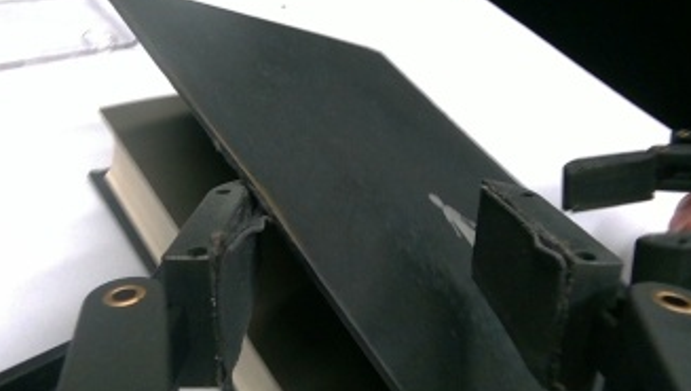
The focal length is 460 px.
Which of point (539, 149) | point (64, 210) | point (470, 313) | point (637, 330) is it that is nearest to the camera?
point (637, 330)

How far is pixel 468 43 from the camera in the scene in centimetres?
37.7

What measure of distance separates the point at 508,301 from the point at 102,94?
0.600 ft

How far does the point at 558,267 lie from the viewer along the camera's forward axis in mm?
74

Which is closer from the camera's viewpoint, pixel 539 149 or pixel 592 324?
pixel 592 324

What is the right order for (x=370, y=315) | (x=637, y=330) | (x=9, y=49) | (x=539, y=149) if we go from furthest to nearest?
1. (x=539, y=149)
2. (x=9, y=49)
3. (x=370, y=315)
4. (x=637, y=330)

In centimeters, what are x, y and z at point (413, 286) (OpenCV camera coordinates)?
(1.5, 2.0, 10.2)

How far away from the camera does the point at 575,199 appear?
21.5 cm

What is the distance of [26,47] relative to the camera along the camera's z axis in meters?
0.19

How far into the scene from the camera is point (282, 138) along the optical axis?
123 mm

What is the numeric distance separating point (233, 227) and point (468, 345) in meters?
0.06

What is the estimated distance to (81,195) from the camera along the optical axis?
0.16m

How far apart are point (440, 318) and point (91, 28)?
0.21 meters

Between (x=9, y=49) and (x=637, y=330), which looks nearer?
(x=637, y=330)

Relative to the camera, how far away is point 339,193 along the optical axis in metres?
0.12

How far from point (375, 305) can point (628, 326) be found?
4.1 centimetres

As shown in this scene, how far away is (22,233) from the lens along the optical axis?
0.466ft

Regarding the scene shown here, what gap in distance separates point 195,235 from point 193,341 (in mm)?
17

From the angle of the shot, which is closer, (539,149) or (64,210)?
(64,210)

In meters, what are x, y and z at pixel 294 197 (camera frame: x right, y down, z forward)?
(-0.011, 0.000, 0.098)

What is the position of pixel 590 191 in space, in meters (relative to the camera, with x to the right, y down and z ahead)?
(0.111, -0.002, 0.213)

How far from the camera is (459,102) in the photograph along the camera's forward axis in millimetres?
305

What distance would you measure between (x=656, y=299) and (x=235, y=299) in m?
0.06
